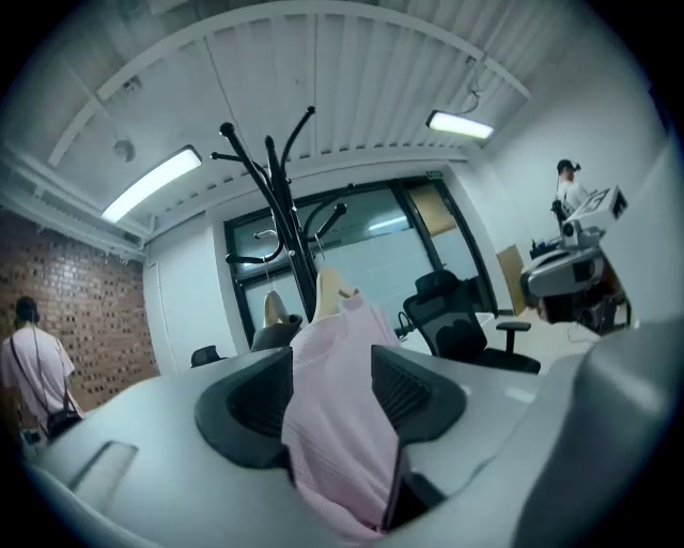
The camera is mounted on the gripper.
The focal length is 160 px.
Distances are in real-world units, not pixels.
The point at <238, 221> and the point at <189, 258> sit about 800 millimeters from each other.
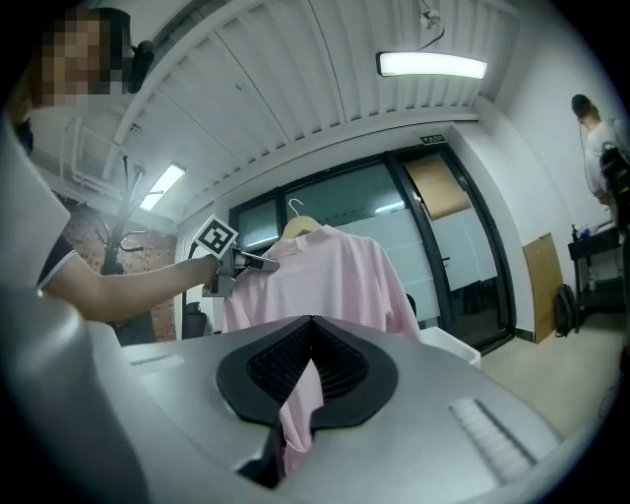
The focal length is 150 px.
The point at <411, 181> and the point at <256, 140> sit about 1966 millimeters from each other.
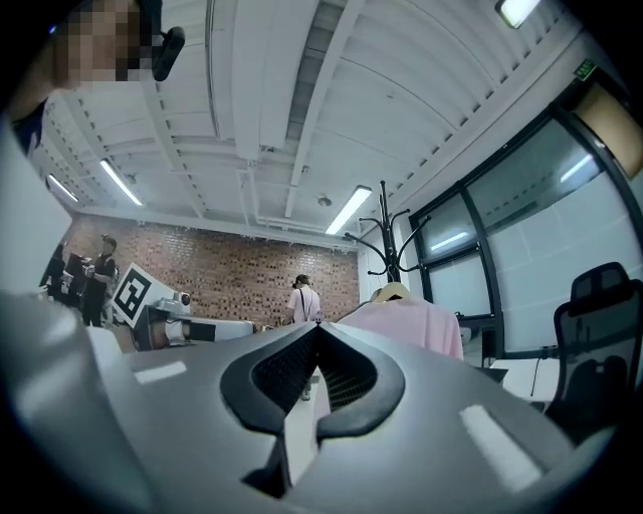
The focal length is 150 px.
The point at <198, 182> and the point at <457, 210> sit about 3904 millimeters from each other.
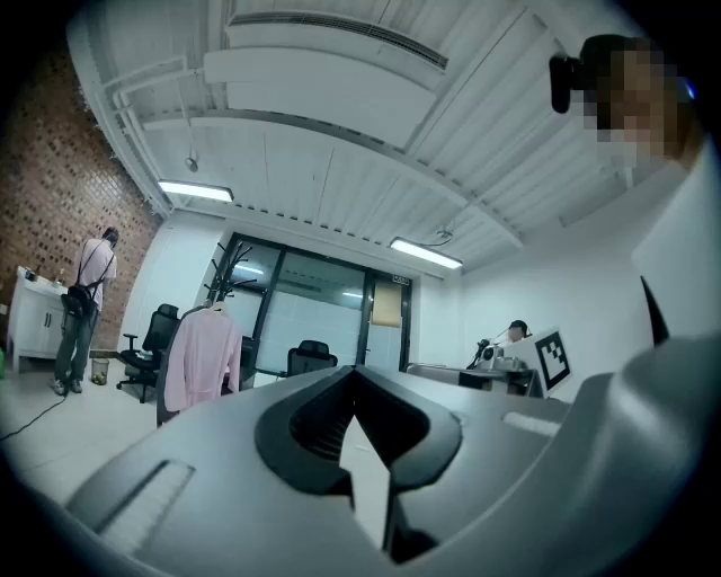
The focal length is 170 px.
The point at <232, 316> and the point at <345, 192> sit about 2401 millimeters from each other.
